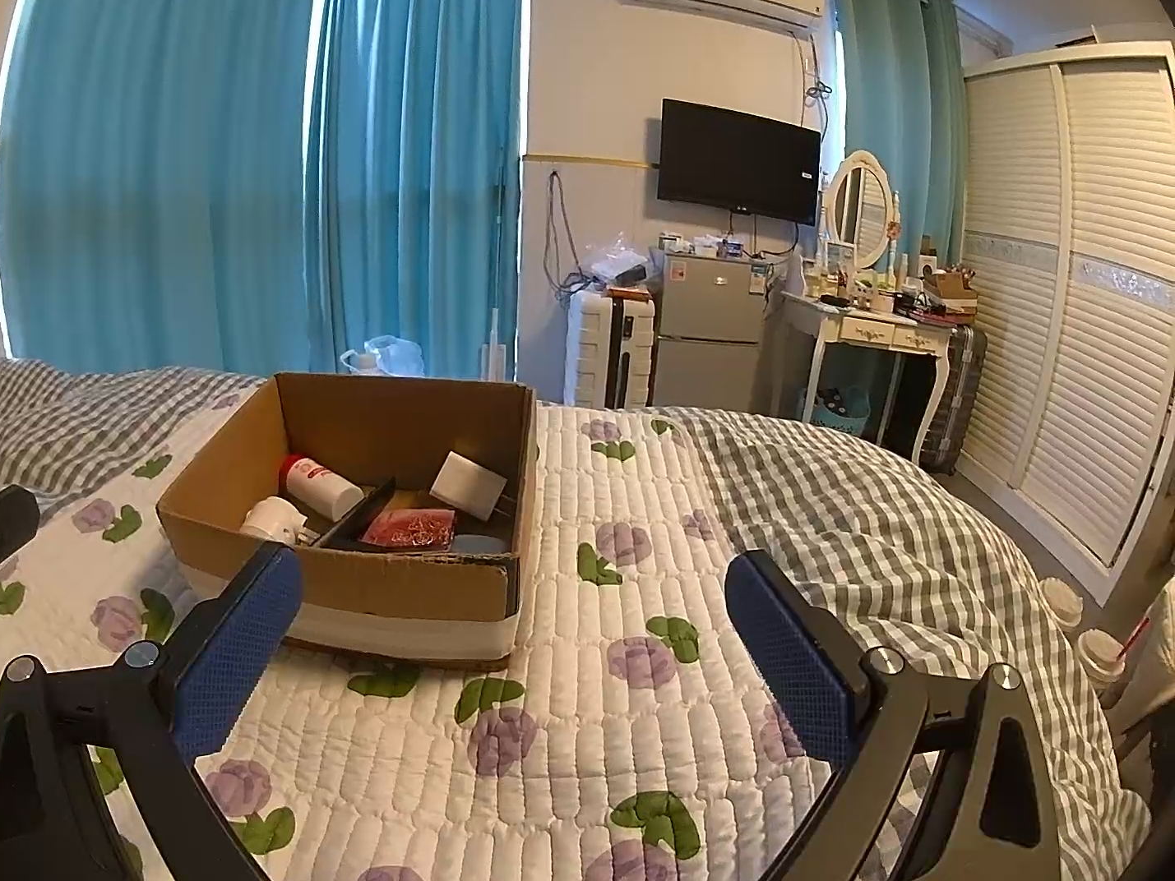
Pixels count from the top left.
Which object, the red cap or the open cardboard box, has more distance to the camera? The red cap.
How wide does the hand have to open to take the white block? ~5.3 cm.
I'd like to know the distance between the open cardboard box near (403, 581) and the grey checked blanket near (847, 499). ~36.5 cm.
Say how far the red packet near (409, 528) is from the white block near (469, 484). ~6.2 cm.
depth of the white block ~40.1 cm.
